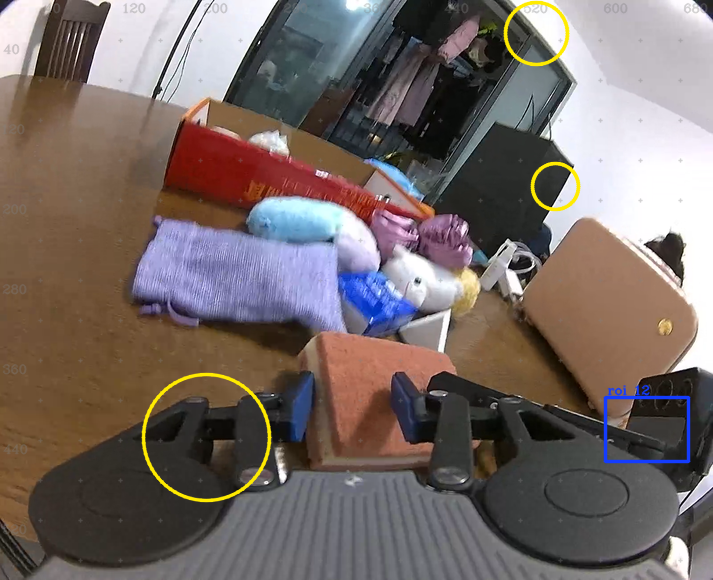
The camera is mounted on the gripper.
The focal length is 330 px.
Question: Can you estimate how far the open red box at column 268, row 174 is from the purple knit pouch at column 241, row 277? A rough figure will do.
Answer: 157 mm

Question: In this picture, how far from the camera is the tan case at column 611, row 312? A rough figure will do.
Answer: 406 mm

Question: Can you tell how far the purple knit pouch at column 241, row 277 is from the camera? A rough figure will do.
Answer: 191 mm

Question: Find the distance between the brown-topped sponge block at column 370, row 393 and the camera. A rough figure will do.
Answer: 151 mm

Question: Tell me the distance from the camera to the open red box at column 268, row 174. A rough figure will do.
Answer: 304 mm

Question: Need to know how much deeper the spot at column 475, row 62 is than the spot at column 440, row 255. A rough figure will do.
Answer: 2126 mm

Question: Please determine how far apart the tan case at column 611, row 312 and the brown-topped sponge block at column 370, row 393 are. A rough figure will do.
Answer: 465 mm

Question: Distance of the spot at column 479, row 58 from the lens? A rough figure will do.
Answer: 2381 mm

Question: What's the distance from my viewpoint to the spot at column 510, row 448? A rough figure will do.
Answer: 71 mm

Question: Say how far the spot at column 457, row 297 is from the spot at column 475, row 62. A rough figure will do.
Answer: 3282 mm

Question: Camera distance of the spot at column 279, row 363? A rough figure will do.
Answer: 192 mm

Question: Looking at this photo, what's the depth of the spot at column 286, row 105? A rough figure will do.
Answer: 1854 mm

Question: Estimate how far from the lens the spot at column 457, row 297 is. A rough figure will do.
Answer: 335 mm

